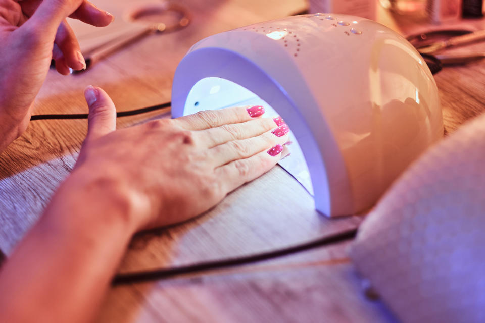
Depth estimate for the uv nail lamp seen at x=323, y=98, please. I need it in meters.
Roughly 0.465 meters.
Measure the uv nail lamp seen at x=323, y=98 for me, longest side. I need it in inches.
7.9 inches, roughly.
